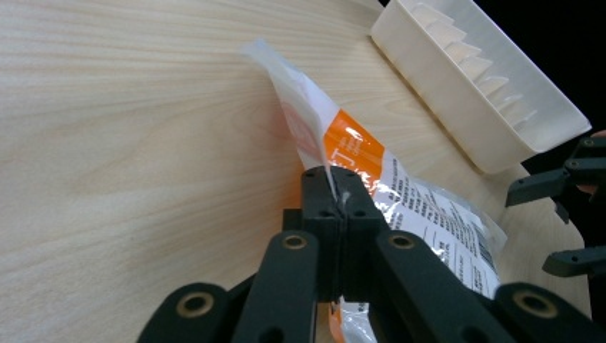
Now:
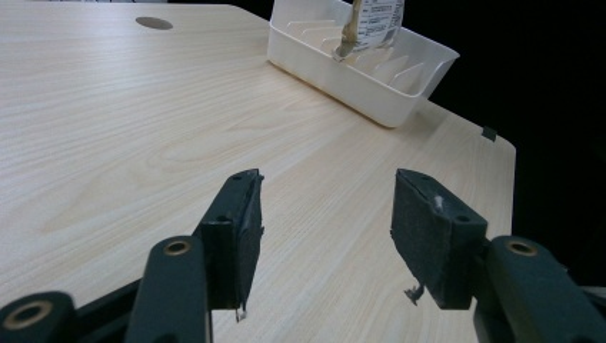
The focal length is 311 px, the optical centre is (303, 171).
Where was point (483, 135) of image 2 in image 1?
[557, 212]
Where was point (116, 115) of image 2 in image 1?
[202, 34]
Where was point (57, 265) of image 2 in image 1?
[84, 264]
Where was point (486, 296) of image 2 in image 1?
on the gripper
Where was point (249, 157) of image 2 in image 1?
hidden
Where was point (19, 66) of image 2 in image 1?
out of view
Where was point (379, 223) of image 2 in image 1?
hidden
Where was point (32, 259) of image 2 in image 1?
[45, 241]
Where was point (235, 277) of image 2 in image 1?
on the gripper
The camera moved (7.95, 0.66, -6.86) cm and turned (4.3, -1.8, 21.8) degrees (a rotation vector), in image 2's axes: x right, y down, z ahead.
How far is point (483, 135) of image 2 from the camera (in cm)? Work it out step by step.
Same point in image 1: (557, 212)
Lens distortion: small
Without the rotation = (557, 212) rotated by (-4.3, 1.8, -21.8) degrees = (575, 134)
Disparity in x = 575 - 483 = 92 px
Pixels from centre = 575 - 303 = 272 px
Depth = (focal length * move right - pixels from centre * move ahead) / disparity = (311 * 7.95 - 272 * (-6.86)) / 92 = (2472.45 - (-1865.92)) / 92 = 4338.37 / 92 = 47.2 cm
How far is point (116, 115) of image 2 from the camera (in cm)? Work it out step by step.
Same point in image 1: (202, 34)
Lens distortion: small
Without the rotation = (202, 34) rotated by (-4.3, 1.8, -21.8) degrees = (177, 105)
Disparity in x = 177 - 116 = 61 px
Pixels from centre = 177 - 303 = -126 px
Depth = (focal length * move right - pixels from centre * move ahead) / disparity = (311 * 7.95 - (-126) * (-6.86)) / 61 = (2472.45 - 864.36) / 61 = 1608.09 / 61 = 26.4 cm
